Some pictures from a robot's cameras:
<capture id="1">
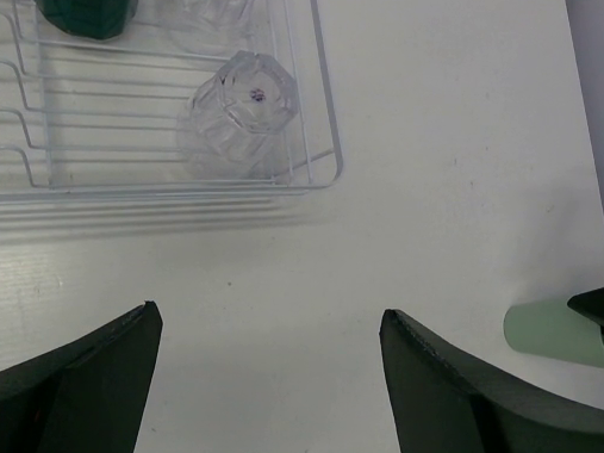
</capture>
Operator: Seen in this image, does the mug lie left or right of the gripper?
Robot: Left.
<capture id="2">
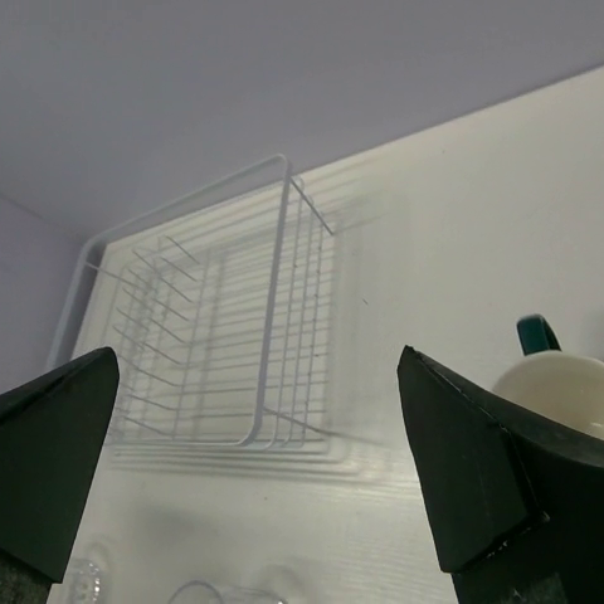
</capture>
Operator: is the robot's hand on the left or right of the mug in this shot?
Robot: Left.
